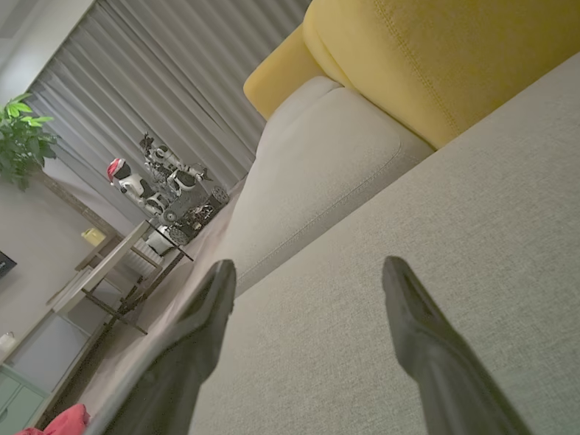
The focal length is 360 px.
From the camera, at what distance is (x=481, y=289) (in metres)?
0.229

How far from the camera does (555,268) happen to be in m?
0.204

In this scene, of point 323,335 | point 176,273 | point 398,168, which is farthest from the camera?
point 176,273

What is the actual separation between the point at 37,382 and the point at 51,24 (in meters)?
3.189

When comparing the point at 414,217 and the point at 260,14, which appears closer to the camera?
the point at 414,217

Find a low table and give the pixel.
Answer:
(127, 270)

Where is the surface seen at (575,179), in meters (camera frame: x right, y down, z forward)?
(0.198, -0.027, 0.242)

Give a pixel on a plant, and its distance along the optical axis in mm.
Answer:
[5,141], 3113 mm

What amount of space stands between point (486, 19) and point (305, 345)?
0.482m

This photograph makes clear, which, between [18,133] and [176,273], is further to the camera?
[18,133]

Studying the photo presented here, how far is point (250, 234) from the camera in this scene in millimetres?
803

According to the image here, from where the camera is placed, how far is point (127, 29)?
3.577 metres

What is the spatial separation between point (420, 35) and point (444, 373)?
540 millimetres

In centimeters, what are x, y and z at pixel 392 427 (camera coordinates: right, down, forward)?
(6.0, 12.4, 20.3)

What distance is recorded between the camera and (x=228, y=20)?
3.507 m

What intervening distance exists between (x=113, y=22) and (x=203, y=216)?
6.587 ft

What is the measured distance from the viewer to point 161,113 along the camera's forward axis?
385.0cm

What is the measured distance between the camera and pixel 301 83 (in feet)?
9.298

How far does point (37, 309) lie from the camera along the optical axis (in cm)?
271.1
